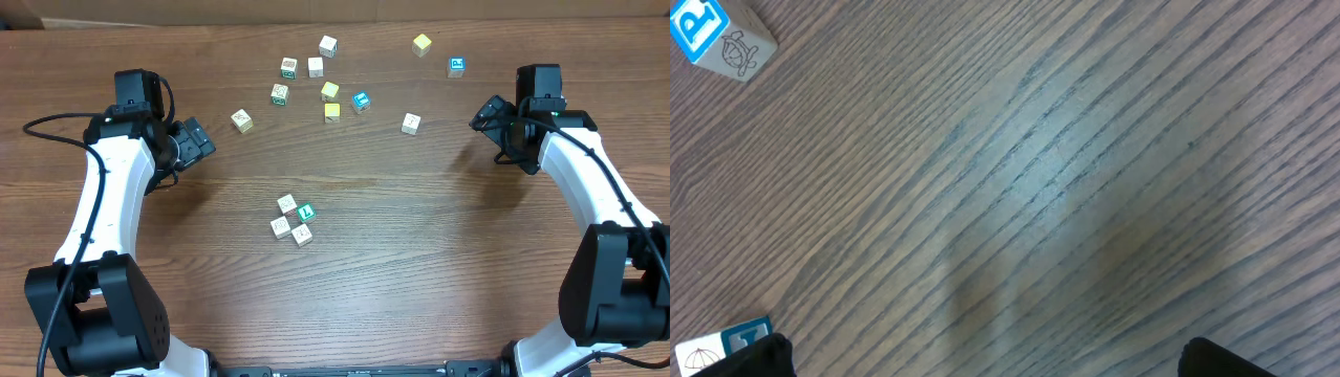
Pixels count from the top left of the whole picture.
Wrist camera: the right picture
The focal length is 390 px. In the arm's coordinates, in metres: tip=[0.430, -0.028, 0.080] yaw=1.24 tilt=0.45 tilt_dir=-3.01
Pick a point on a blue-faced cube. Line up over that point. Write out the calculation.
Blue-faced cube: at (713, 30)
Spot straight below the gripper: (1036, 283)
Error right in the picture ≈ -0.156 m
Error up in the picture ≈ 0.122 m
Picture right, in the arm's axes = (cos(yaw), sin(yaw)) = (cos(1.24), sin(1.24)) = (0.325, 0.946)
Picture up, in the arm's axes = (-sin(yaw), cos(yaw)) = (-0.946, 0.325)
Move = error right × picture right + error up × picture up = -0.156 × (0.325, 0.946) + 0.122 × (-0.946, 0.325) = (-0.166, -0.108) m
New position = tip + move = (0.430, -0.028) + (-0.166, -0.108) = (0.264, -0.136) m
Length of the move = √((-0.166)² + (-0.108)²) = 0.198 m
Lined up to begin with (within 0.02 m)? 0.198 ≥ 0.02, so no
